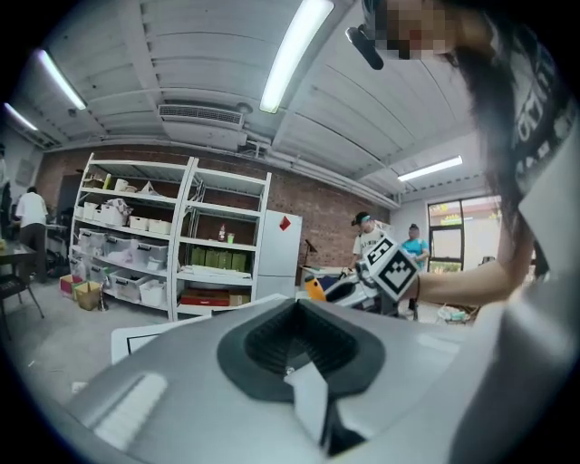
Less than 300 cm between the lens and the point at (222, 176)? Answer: yes
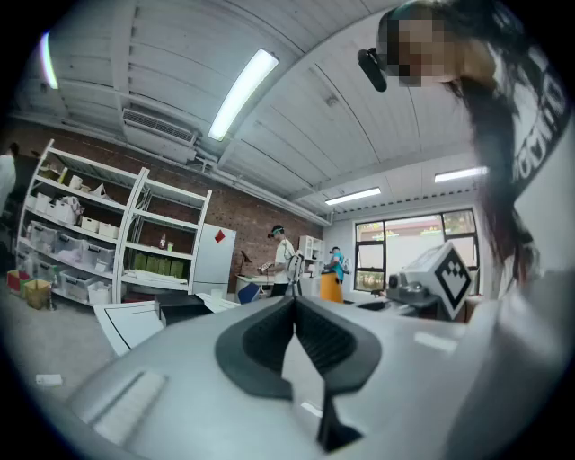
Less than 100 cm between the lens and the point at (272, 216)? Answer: no
